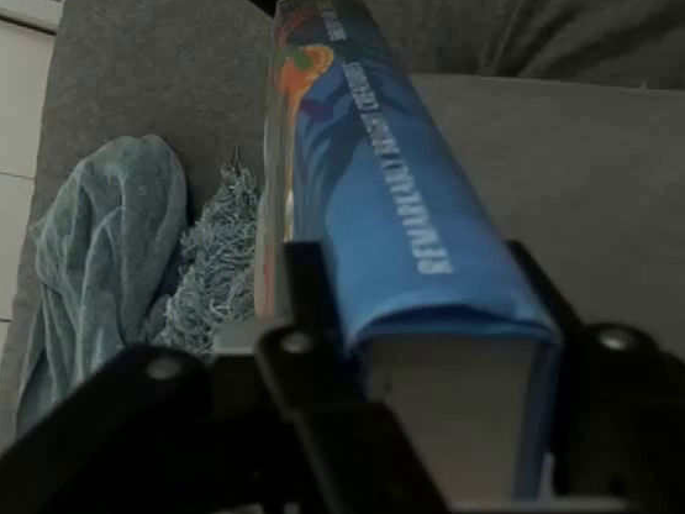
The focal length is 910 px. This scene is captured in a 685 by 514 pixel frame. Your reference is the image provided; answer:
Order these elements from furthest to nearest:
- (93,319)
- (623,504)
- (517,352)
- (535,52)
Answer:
1. (93,319)
2. (535,52)
3. (517,352)
4. (623,504)

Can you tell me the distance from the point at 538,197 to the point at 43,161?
0.99m

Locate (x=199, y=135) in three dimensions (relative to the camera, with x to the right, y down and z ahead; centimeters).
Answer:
(-15.9, -13.4, 98.2)

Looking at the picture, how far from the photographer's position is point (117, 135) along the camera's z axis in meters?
1.12

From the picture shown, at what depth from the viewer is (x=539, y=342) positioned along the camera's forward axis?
0.14 m

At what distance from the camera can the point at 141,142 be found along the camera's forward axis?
0.99 metres

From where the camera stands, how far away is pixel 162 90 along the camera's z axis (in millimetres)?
1052

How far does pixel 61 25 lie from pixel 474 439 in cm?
128.6

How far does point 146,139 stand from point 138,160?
0.05m

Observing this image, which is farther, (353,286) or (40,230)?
(40,230)

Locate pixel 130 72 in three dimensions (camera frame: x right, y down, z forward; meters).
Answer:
(-0.271, -0.235, 1.120)

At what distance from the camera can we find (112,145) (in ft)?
3.30

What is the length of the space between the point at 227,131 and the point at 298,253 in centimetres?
80.1

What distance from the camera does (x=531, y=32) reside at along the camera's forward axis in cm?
69.1

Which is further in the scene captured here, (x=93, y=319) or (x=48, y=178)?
(x=48, y=178)

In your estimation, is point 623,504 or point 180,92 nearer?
point 623,504

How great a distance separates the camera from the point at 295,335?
0.427 feet

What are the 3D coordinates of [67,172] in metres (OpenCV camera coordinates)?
(-0.381, -0.117, 1.214)

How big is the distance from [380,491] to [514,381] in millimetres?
51

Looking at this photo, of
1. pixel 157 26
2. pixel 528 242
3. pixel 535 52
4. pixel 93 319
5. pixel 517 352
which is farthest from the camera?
pixel 157 26

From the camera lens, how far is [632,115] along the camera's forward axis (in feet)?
1.42

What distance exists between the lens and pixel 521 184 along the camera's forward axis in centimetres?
45.0

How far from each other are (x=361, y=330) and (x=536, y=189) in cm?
32.4
